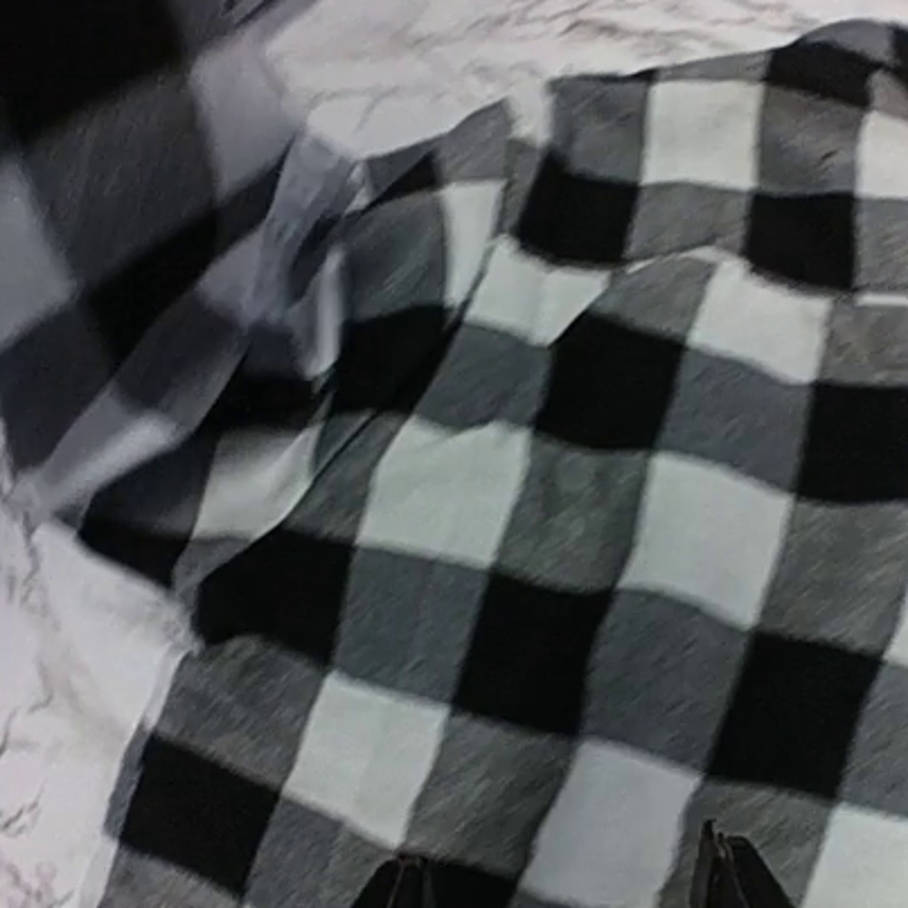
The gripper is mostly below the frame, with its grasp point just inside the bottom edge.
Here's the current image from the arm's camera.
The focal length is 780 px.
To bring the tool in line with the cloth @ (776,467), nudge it right.
